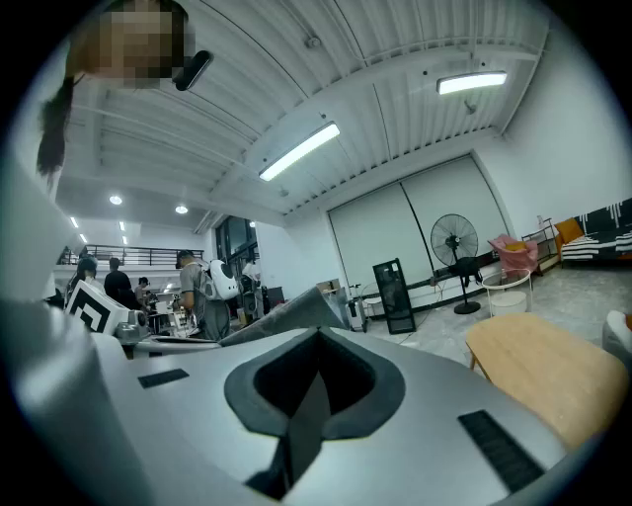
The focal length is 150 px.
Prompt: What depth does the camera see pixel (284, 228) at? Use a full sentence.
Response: Looking through the camera, pixel (284, 228) is about 3.95 meters away.

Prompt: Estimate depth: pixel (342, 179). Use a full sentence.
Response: Measured from the camera, pixel (342, 179) is 3.00 meters away.

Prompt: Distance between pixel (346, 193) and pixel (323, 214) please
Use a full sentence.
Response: The distance of pixel (346, 193) from pixel (323, 214) is about 0.72 meters.

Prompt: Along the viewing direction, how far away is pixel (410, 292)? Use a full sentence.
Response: In camera coordinates, pixel (410, 292) has a depth of 2.57 meters.

